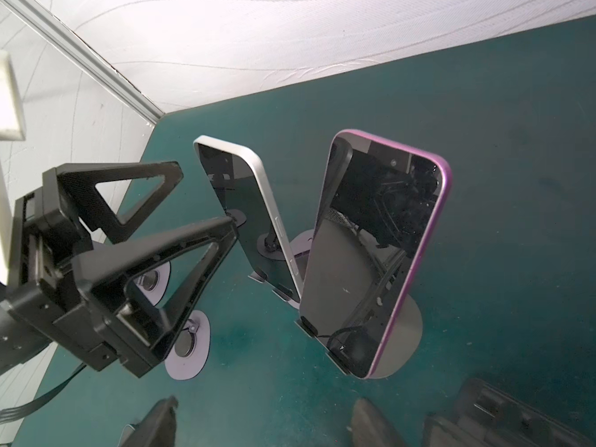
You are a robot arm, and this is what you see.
Which is nearest the camera out of the purple-edged phone located at column 385, row 188 and the white-edged phone located at column 231, row 163? Answer: purple-edged phone
Looking at the purple-edged phone located at column 385, row 188, how wide is it in inches? Number only. Answer: 2.7
How long is the purple-edged phone located at column 385, row 188 from one end to the other in inches? Number only. Answer: 5.8
